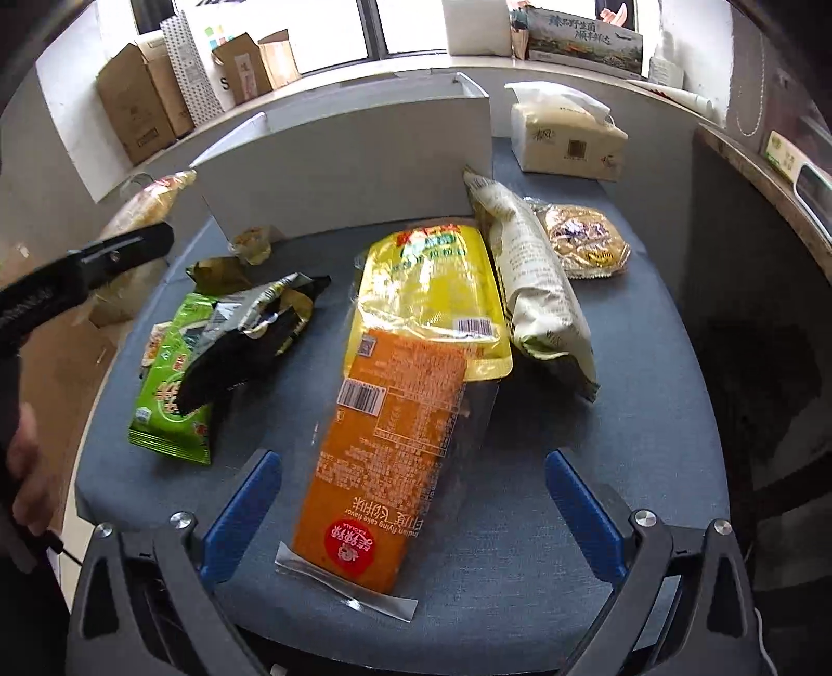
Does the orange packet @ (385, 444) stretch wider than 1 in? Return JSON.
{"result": true}

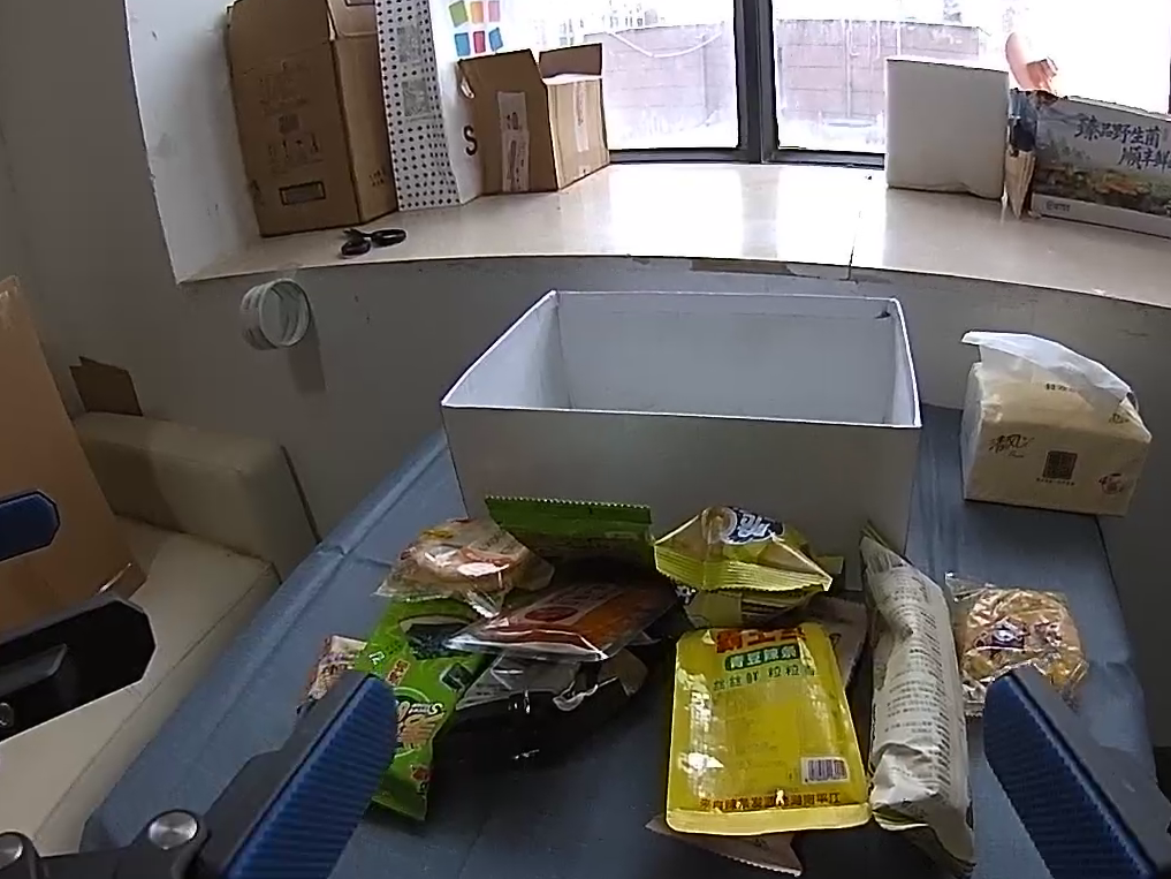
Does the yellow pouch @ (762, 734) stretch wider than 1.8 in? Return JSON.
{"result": true}

